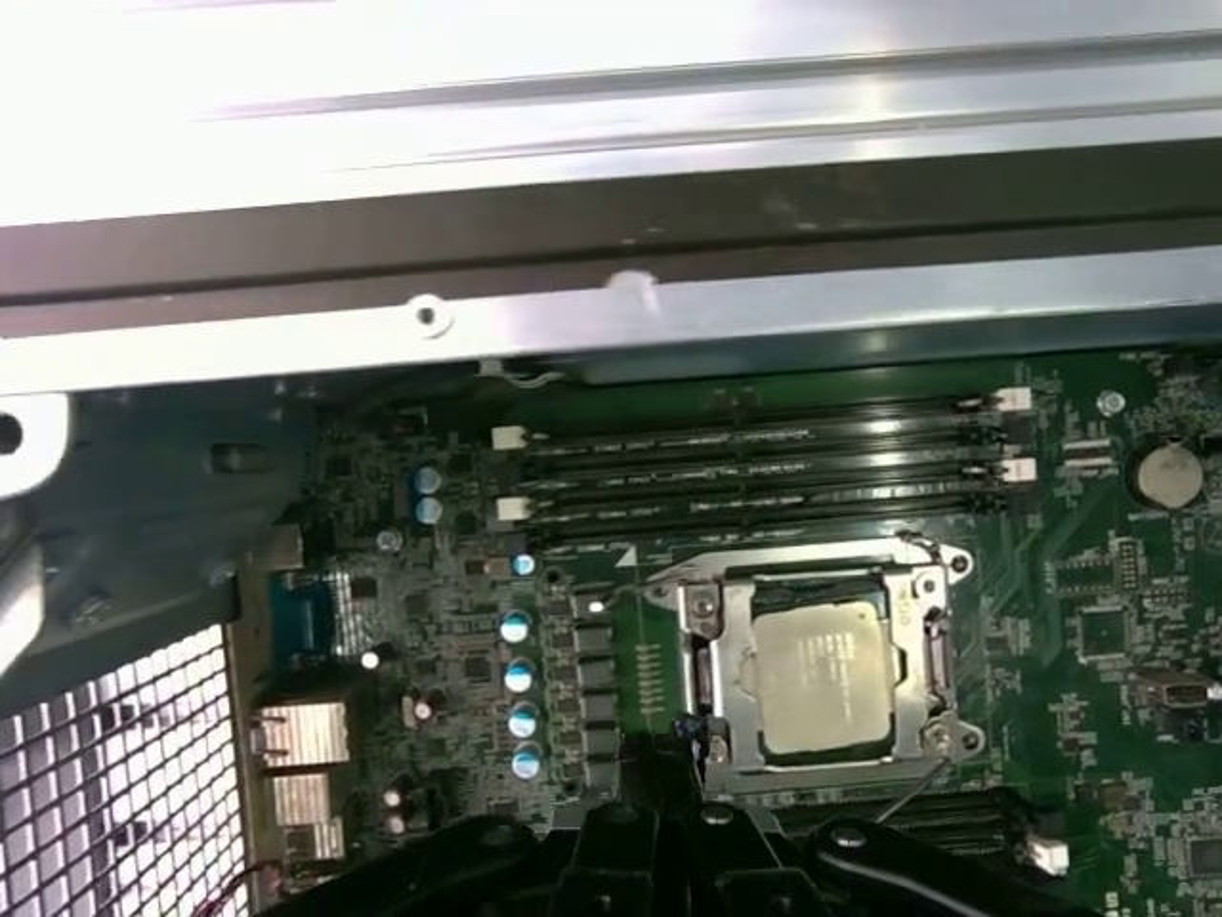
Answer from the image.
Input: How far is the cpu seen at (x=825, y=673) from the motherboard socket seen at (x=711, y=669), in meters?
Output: 0.035 m
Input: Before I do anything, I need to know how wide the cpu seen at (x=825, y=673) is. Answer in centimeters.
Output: 4.2 cm
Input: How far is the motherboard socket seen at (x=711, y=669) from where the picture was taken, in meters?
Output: 0.231 m
